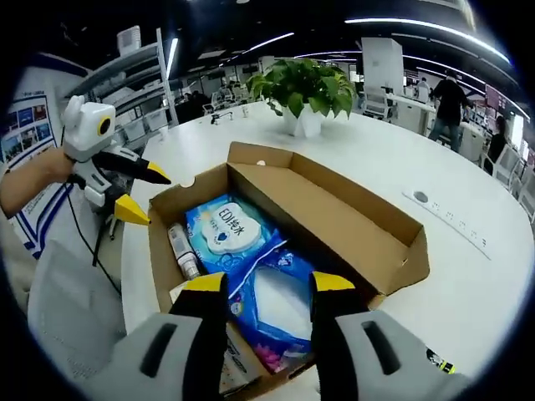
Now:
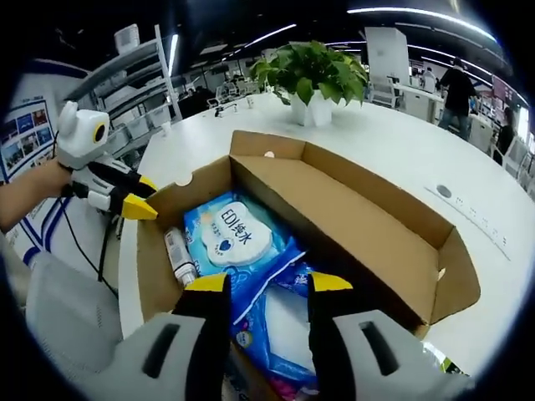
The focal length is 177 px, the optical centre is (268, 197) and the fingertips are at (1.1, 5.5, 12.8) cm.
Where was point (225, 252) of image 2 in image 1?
[222, 242]
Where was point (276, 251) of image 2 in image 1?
[263, 240]
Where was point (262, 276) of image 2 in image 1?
[251, 260]
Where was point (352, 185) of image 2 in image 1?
[332, 191]
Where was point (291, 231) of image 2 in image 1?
[276, 225]
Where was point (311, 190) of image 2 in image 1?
[294, 194]
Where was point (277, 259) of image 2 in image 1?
[264, 245]
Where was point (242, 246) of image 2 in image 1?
[236, 236]
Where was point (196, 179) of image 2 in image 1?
[198, 182]
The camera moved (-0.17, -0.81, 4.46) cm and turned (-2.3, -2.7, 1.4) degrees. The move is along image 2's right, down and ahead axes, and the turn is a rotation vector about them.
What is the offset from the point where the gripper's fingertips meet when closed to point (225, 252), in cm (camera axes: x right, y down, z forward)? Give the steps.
Same point in image 1: (222, 242)
Lens distortion: small
Corrected for the turn = (222, 242) rotated by (2.3, 2.7, -1.4) degrees = (232, 235)
Shift in y = 235 - 252 = -17 px
Pixels from centre = 235 - 197 = 38 px
Depth = (focal length * move down - pixels from centre * move ahead) / shift = (177 * (-0.81) - 38 * 4.46) / (-17) = (-143.37 - 169.48) / (-17) = -312.85 / (-17) = 18.4 cm
Right of the camera ≈ -4.7 cm
Down from the camera ≈ 6.1 cm
Offset = (right, down, depth) - fingertips = (-4.7, 6.1, 18.4) - (1.1, 5.5, 12.8) = (-5.8, 0.6, 5.6) cm
Would closing now pinch that exact spot? no
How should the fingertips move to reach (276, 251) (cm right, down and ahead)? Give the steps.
Same point in image 1: (263, 240)
Lens distortion: small
Corrected for the turn = (263, 240) rotated by (2.3, 2.7, -1.4) degrees = (272, 233)
Shift in y = 233 - 251 = -18 px
Pixels from centre = 233 - 197 = 36 px
Depth = (focal length * move down - pixels from centre * move ahead) / shift = (177 * (-0.81) - 36 * 4.46) / (-18) = (-143.37 - 160.56) / (-18) = -303.93 / (-18) = 16.9 cm
Right of the camera = (x - centre x) * depth / focal length = (276 - 268) * 16.9 / 177 = 0.8 cm
Down from the camera = (y - centre y) * depth / focal length = (251 - 197) * 16.9 / 177 = 5.2 cm
Offset = (right, down, depth) - fingertips = (0.8, 5.2, 16.9) - (1.1, 5.5, 12.8) = (-0.3, -0.3, 4.1) cm
Would closing now pinch that exact spot? no
